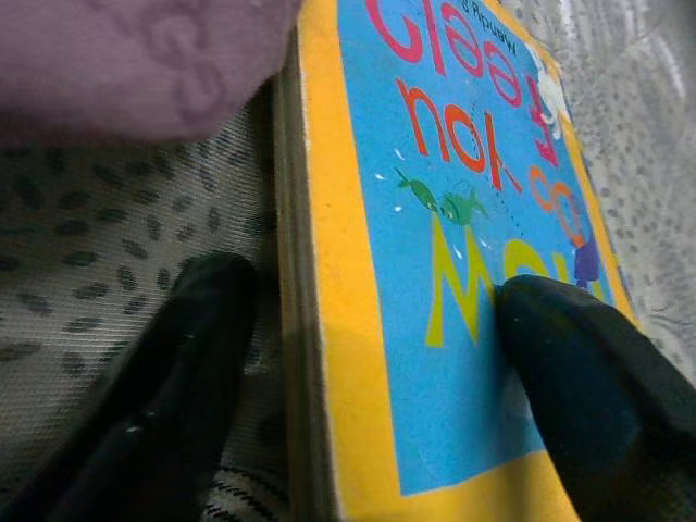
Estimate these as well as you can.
Please report the distance between the lens and the surface at column 148, row 413. Reply in plain English.

Around 2.4 inches.

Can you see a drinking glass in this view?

No, there isn't one.

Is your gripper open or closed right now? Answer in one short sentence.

My gripper is open, with its two fingers apart.

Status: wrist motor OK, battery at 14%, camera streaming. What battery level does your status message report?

14%

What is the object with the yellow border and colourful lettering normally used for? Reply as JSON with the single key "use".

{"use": "reading"}

